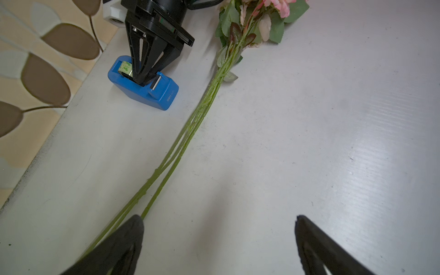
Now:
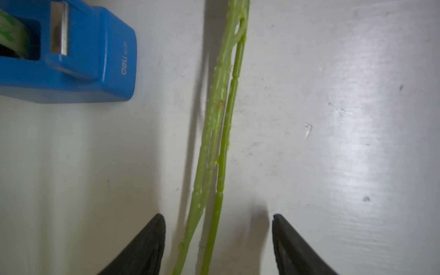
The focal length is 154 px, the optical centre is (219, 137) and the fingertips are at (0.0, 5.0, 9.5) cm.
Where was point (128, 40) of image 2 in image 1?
[175, 90]
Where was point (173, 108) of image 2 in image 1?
[179, 120]
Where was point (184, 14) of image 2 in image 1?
[198, 89]
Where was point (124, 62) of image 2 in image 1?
[169, 97]
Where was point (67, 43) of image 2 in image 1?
[155, 86]
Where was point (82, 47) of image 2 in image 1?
[158, 88]
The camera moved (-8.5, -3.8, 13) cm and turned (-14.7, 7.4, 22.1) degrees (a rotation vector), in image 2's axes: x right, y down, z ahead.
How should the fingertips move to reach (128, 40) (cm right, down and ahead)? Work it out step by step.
Match in image 1: (175, 90)
Lens distortion: small
Corrected for the turn = (175, 90) rotated by (14.7, -7.4, -22.1) degrees = (121, 68)
Shift in y = 68 - 40 = 28 px
Pixels from centre = 68 - 137 = -69 px
Depth = (focal length × move down - pixels from centre × move ahead) / shift = (154 × (-3.8) - (-69) × 13) / 28 = (-585.2 - (-897)) / 28 = 311.8 / 28 = 11.1 cm
Right of the camera ≈ -6.6 cm
Down from the camera ≈ -6.6 cm
Offset = (right, down, depth) - fingertips = (-6.6, -6.6, 11.1) - (0.0, 5.0, 9.5) = (-6.6, -11.6, 1.6) cm
Between the fingers? no
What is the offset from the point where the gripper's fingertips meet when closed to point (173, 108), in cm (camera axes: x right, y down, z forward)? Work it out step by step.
Match in image 1: (179, 120)
Lens distortion: small
Corrected for the turn = (179, 120) rotated by (14.7, -7.4, -22.1) degrees = (143, 100)
Shift in x = 143 - 173 = -30 px
Pixels from centre = 143 - 219 = -76 px
Depth = (focal length × move right - pixels from centre × move ahead) / shift = (154 × (-8.5) - (-76) × 13) / (-30) = (-1309 - (-988)) / (-30) = -321 / (-30) = 10.7 cm
Right of the camera = (x - centre x) × depth / focal length = (173 - 219) × 10.7 / 154 = -3.2 cm
Down from the camera = (y - centre y) × depth / focal length = (108 - 137) × 10.7 / 154 = -2.0 cm
Offset = (right, down, depth) - fingertips = (-3.2, -2.0, 10.7) - (0.0, 5.0, 9.5) = (-3.2, -7.0, 1.2) cm
Between the fingers? no
